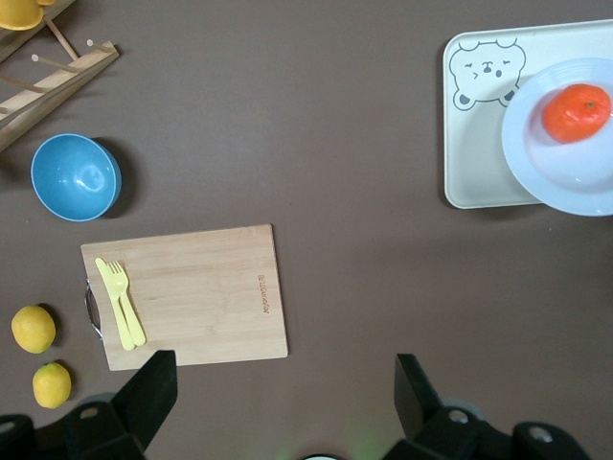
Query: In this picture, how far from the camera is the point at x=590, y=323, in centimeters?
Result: 64
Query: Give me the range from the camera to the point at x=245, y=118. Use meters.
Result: 0.60
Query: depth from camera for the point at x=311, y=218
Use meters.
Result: 0.62
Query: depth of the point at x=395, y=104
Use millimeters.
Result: 585
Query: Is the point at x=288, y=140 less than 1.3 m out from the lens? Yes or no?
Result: yes
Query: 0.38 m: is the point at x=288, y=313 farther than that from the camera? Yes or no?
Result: yes
